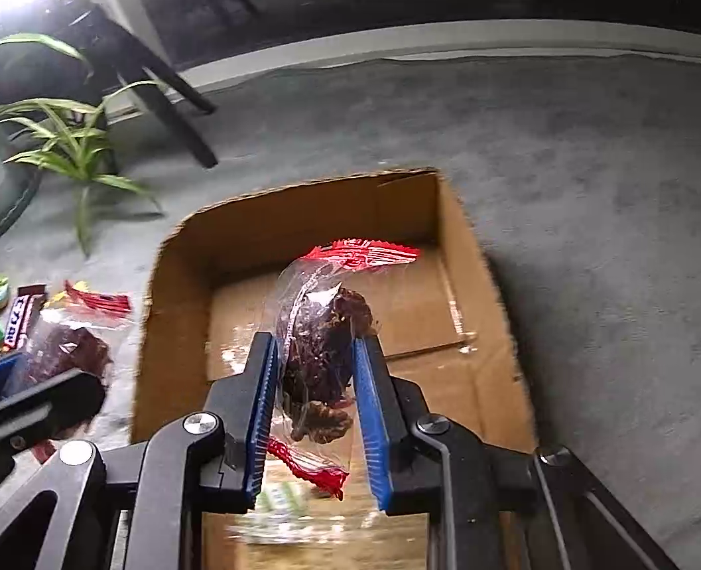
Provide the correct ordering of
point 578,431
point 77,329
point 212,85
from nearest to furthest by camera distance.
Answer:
point 77,329 < point 578,431 < point 212,85

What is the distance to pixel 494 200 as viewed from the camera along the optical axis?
27.8cm

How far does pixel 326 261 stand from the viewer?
145 millimetres

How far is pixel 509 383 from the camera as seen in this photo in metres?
0.16

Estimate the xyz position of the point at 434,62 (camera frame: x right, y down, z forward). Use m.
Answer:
(0.093, -0.229, 0.377)

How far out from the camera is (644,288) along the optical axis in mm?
224

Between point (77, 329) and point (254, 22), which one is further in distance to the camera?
point (254, 22)

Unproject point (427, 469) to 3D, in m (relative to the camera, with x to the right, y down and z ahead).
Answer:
(0.016, 0.038, 0.077)

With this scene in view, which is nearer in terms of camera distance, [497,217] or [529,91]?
[497,217]

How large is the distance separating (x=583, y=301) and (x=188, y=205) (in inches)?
12.32

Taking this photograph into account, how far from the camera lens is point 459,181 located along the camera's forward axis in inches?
11.48

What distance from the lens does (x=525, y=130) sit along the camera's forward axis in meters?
0.31

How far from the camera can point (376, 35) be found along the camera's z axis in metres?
0.39

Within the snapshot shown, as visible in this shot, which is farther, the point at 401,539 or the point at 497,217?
the point at 497,217

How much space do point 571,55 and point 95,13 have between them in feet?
1.56

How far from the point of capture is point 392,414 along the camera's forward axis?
0.09 metres

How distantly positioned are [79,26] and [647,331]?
0.46m

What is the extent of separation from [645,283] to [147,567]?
294 mm

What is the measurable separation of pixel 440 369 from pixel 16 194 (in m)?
0.50

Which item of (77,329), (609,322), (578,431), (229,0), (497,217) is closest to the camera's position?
(77,329)

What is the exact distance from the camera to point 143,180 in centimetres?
35.5

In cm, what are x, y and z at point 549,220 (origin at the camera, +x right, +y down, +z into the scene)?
(14.2, -4.2, 26.3)

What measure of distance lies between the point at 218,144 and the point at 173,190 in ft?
0.21
